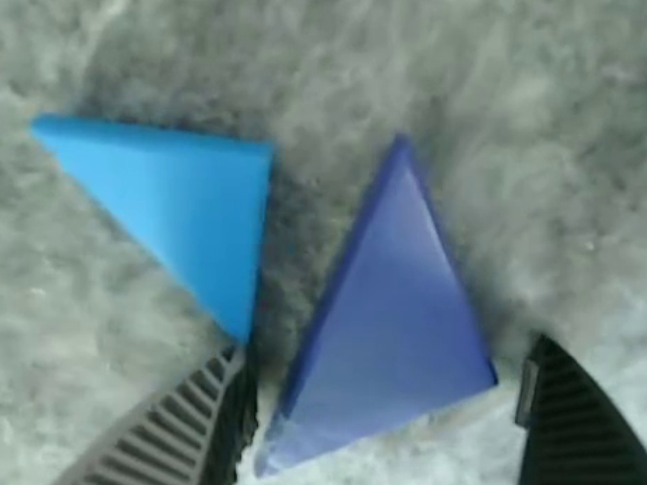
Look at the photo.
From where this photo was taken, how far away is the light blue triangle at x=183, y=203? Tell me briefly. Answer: Roughly 4.3 inches.
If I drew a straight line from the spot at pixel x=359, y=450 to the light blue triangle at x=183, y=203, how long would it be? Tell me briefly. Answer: Best guess: 2.6 inches.
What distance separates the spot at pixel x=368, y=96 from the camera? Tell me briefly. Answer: Close to 4.2 inches.
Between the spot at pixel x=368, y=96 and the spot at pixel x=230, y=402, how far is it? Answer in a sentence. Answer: It comes to 2.2 inches.
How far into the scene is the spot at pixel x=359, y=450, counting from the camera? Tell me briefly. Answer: Estimated at 5.3 inches.
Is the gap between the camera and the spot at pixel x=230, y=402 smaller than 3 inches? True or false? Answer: false
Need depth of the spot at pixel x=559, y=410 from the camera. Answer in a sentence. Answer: It's roughly 4.0 inches from the lens.
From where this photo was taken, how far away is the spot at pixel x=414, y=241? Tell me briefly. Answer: Approximately 4.4 inches.
